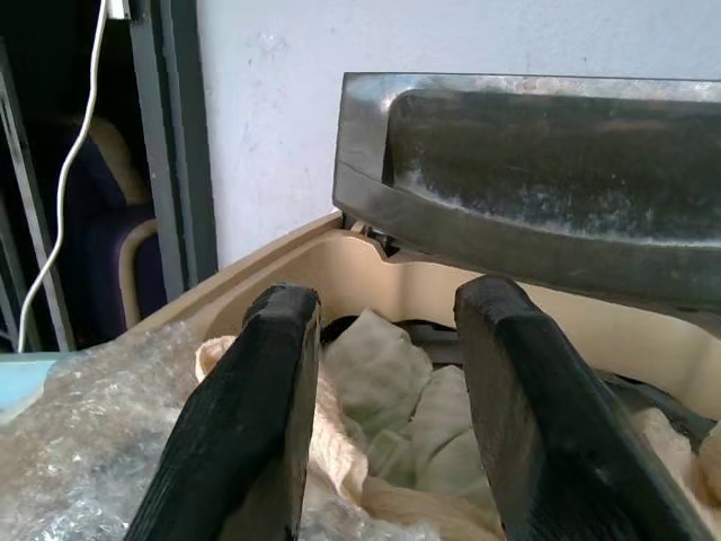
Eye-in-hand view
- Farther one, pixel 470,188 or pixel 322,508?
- Pixel 470,188
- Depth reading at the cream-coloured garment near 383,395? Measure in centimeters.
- 40.4 cm
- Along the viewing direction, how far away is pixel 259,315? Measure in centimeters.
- 7.8 cm
